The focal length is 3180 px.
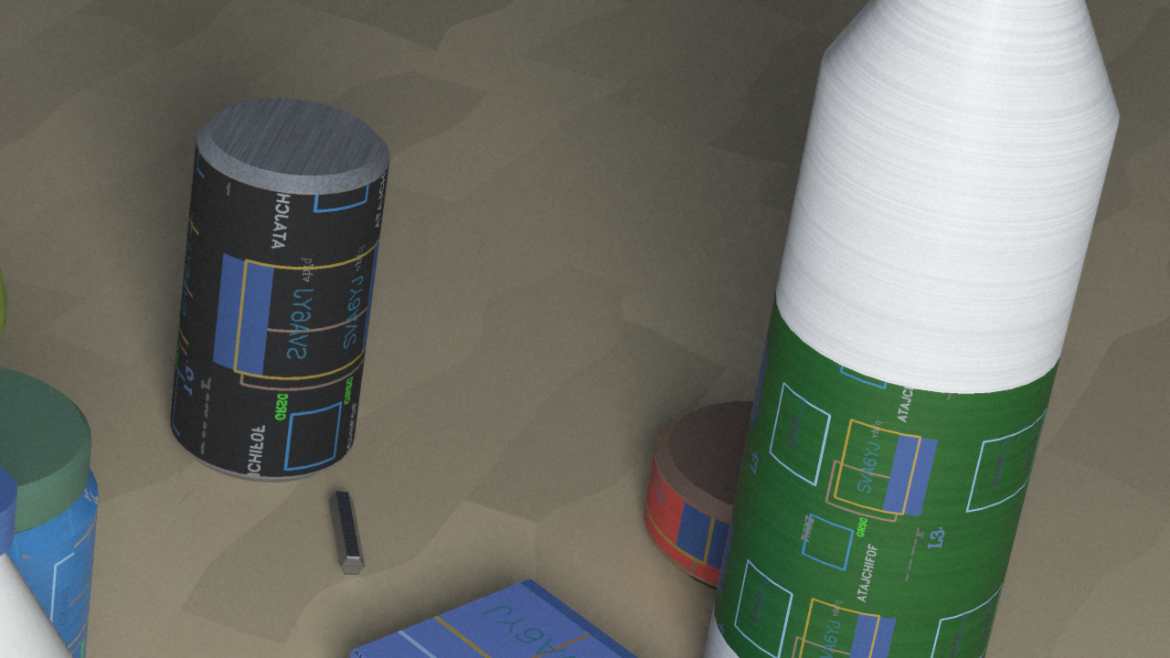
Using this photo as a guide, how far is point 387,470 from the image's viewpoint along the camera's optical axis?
3.731ft

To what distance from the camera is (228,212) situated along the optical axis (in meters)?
1.07

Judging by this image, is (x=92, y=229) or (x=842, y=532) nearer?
(x=842, y=532)

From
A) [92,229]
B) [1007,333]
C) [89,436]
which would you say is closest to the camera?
[89,436]

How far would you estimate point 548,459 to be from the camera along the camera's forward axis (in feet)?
3.80

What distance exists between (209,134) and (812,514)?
0.26 metres

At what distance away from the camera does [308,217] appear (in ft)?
3.49

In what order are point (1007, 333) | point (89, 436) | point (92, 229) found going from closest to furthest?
point (89, 436) → point (1007, 333) → point (92, 229)

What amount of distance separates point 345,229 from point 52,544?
249 mm

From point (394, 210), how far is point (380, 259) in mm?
43

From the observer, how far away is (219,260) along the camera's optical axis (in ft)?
3.54

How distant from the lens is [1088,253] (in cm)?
136.8

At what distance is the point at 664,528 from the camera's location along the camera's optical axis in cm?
110.4

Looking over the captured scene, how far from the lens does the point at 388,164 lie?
1.08m

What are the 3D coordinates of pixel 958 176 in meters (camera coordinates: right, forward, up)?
(0.105, 0.892, 0.043)

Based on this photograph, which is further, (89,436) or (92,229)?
(92,229)

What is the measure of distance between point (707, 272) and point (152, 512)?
0.992 feet

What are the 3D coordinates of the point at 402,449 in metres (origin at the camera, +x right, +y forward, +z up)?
(-0.066, 1.151, -0.043)

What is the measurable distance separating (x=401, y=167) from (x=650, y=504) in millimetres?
283

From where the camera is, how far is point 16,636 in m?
0.77

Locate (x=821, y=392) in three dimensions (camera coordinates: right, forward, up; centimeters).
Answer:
(7.0, 94.0, -1.9)

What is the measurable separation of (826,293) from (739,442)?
0.20m

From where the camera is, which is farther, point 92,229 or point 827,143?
point 92,229
